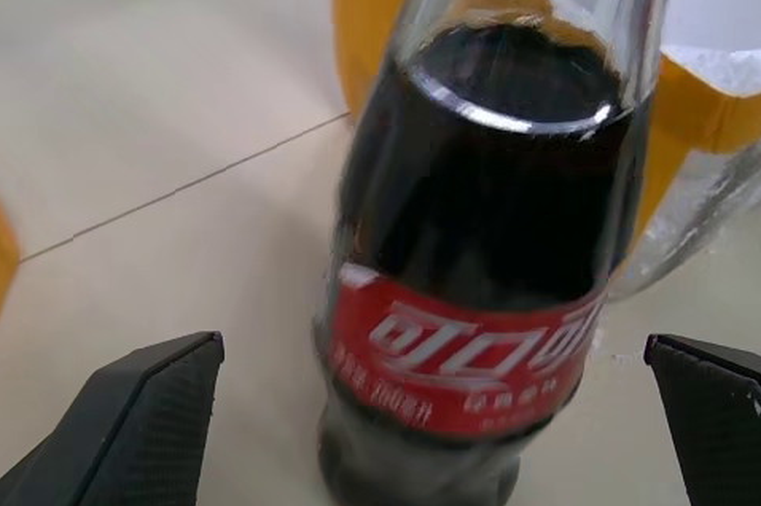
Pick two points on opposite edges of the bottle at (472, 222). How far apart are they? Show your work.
Actual size ≈ 4.9 cm
Edge pixels: (338, 198), (624, 250)
Size in pixels = √((624 - 338)² + (250 - 198)²) = 291 px
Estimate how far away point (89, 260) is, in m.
0.22
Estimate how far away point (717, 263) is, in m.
0.24
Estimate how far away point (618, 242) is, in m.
0.10
